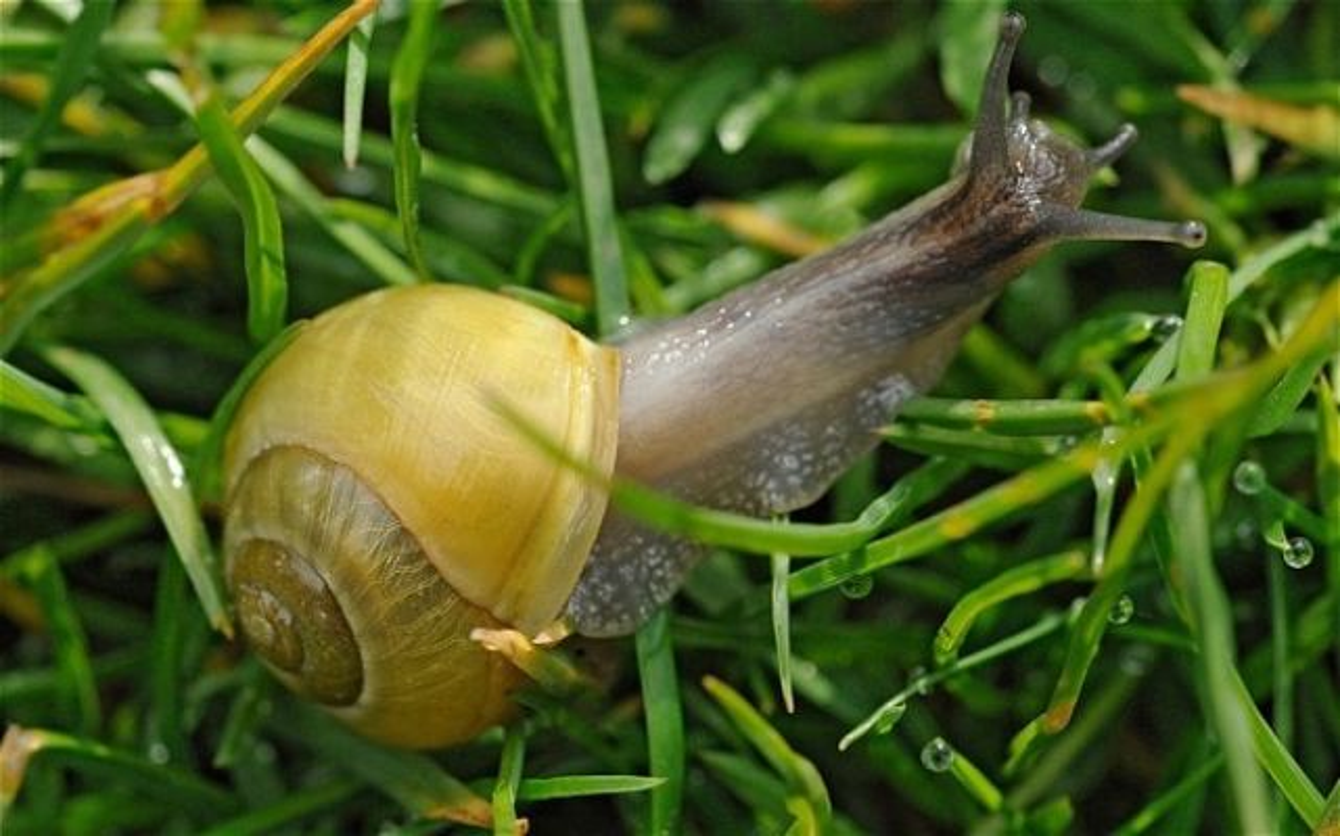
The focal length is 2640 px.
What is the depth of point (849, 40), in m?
0.150
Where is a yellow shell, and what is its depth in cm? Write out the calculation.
Location: (408, 498)
Edges: (337, 711), (488, 293)
Size in the image = √((488 − 337)² + (711 − 293)²) = 444 px
Actual size ≈ 2.0 cm
Distance from the camera = focal length × actual size / size in the image = 2640 × 2.0 / 444 = 11.9 cm
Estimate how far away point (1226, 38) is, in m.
0.142
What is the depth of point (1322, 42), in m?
0.143
